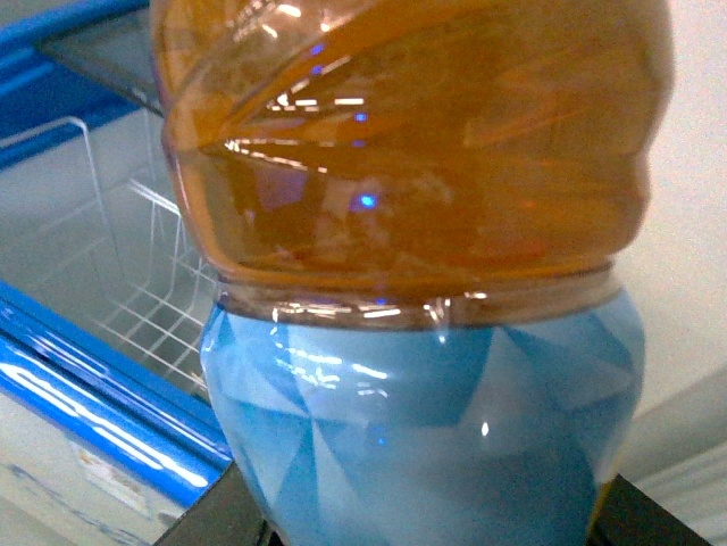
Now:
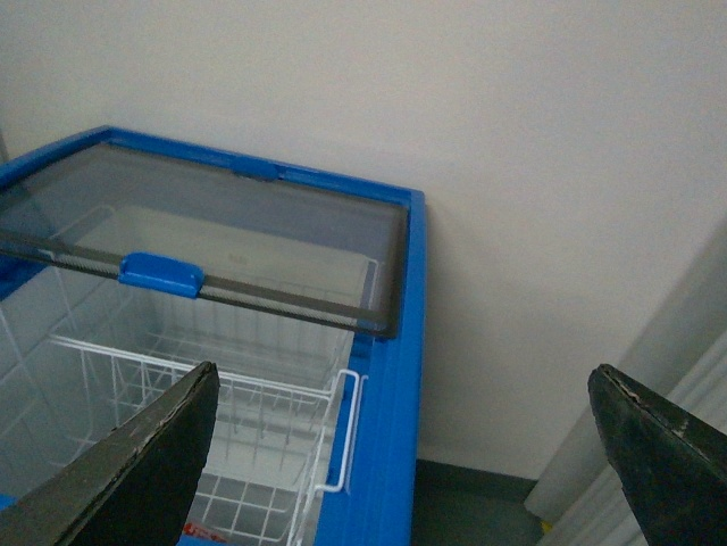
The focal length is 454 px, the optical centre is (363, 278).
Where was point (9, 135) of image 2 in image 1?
out of view
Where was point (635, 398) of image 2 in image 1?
on the gripper
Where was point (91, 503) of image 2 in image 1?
on the gripper
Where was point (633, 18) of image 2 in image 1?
out of view
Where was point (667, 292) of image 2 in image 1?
out of view
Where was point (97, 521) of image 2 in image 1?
on the gripper
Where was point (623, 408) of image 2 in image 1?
on the gripper
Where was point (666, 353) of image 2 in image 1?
out of view
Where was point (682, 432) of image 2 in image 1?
on the gripper
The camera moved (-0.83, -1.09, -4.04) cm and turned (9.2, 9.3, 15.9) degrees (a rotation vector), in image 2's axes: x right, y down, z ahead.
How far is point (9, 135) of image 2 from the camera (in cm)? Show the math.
Match in image 1: out of view, so can't triangulate
Depth by eye ≈ 73.7 cm
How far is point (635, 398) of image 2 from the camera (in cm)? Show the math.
Match in image 1: it moves with the camera, so can't triangulate
Depth by eye ≈ 8.6 cm
